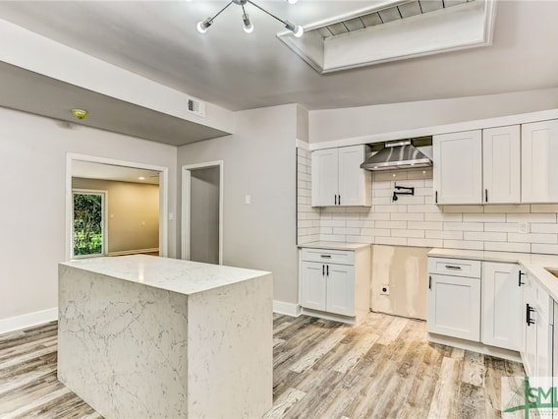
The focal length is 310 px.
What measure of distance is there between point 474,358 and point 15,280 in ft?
15.5

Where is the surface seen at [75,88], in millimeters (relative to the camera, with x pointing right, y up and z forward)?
(-1808, 1078, 2835)

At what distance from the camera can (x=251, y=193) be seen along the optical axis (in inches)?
169

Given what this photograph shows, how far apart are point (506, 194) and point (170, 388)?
125 inches

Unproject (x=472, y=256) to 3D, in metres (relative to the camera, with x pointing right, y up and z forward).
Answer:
(1.79, -0.43, 2.84)

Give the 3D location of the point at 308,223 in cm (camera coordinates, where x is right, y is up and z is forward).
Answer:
(40, -19, 412)

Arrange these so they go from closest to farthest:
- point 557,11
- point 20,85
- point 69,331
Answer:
point 557,11 < point 69,331 < point 20,85

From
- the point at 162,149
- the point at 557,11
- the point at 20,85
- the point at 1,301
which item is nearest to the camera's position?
the point at 557,11

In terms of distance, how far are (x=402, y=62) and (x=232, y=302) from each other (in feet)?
7.92

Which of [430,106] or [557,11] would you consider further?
[430,106]

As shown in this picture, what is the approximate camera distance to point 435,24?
239 centimetres

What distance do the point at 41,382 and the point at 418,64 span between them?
3.96 m

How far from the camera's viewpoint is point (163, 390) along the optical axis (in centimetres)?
166

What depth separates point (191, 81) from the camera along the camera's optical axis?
3.34m

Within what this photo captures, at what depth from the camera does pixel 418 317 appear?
3.65m

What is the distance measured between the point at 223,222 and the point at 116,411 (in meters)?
2.84

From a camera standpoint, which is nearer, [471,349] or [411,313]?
[471,349]

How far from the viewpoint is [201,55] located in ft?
9.13

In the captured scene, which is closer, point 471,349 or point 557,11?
point 557,11

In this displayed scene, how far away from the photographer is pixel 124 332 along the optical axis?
1886 mm

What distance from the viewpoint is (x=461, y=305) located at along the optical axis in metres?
2.88

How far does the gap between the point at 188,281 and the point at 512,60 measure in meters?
3.01

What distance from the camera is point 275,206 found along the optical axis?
4081 millimetres
